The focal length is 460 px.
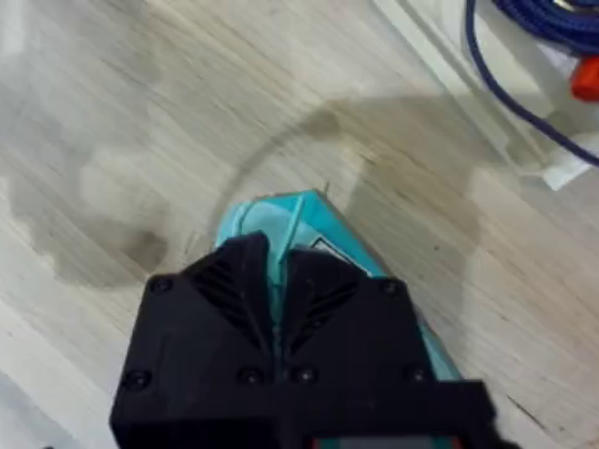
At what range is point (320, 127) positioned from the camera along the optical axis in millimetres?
270

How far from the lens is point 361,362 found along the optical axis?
13.5cm

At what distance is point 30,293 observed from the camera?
1.023ft

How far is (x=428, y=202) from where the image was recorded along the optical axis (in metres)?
0.268

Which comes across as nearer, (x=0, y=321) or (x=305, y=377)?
(x=305, y=377)

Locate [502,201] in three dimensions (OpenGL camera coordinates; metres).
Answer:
(0.113, 0.013, -0.262)

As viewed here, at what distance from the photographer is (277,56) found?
268 millimetres

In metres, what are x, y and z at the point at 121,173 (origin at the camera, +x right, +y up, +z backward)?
(-0.116, 0.033, -0.291)

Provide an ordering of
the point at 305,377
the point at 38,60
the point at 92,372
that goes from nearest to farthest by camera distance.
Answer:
the point at 305,377 < the point at 38,60 < the point at 92,372

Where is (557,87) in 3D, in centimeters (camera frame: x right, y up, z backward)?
(11.8, 6.3, -21.7)

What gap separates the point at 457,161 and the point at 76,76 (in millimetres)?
242

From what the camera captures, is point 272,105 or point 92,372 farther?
point 92,372

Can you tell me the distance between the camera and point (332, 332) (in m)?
0.148

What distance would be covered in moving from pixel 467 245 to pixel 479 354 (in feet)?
0.216

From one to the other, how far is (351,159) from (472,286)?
102mm

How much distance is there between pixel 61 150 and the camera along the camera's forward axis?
294 millimetres

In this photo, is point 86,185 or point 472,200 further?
point 86,185

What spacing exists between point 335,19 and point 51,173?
8.19 inches

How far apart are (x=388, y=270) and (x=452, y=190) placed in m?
0.059

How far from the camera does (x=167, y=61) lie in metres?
0.277

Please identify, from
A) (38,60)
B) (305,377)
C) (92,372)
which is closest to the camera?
(305,377)

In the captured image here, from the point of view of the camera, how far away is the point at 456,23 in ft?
0.802

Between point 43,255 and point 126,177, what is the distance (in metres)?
0.085
